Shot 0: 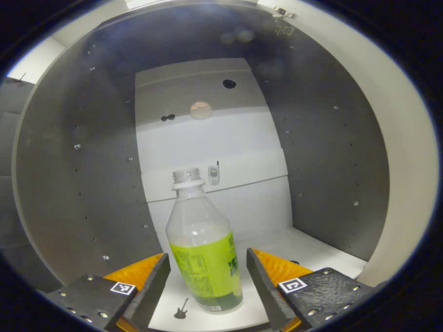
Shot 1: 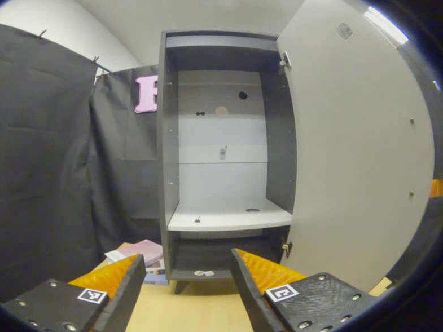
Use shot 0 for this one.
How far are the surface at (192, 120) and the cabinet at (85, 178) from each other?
roughly 307 mm
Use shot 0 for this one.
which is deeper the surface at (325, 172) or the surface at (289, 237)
The surface at (289, 237) is farther.
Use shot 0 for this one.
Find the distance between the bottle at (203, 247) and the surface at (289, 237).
About 330 mm apart.
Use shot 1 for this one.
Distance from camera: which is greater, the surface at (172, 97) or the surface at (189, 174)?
Farther: the surface at (189, 174)
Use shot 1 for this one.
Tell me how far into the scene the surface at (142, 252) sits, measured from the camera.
Estimated at 658 mm.
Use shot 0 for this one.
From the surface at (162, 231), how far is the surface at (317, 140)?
roughly 429 mm
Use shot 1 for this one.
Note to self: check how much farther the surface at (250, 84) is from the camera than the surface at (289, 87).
By about 271 mm.
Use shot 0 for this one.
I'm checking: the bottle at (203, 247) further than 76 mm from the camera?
Yes
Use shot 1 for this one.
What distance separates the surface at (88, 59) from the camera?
905 mm.
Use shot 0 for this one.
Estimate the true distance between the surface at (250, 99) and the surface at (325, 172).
The distance is about 310 mm.
